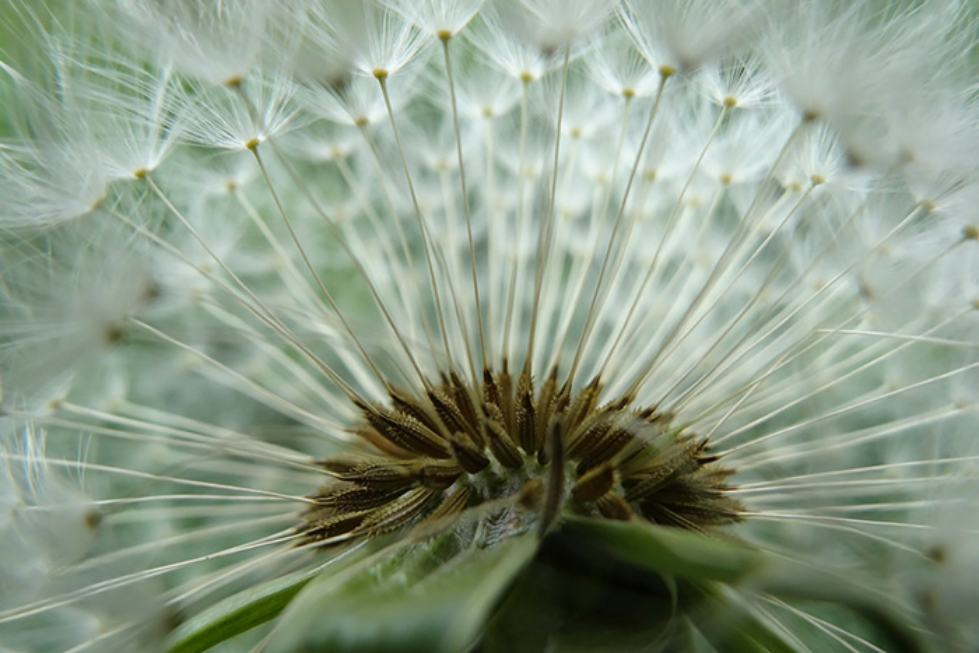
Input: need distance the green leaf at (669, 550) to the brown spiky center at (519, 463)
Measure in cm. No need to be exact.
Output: They're about 1 cm apart.
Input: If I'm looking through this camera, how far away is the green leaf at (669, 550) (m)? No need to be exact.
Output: 0.04 m from the camera.
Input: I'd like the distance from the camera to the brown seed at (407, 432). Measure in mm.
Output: Approximately 51 mm.
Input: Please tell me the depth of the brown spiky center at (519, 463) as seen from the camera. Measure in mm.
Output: Depth: 50 mm.
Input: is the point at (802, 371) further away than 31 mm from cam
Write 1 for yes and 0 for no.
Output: 1
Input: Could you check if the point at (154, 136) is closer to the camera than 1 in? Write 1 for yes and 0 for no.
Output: 0
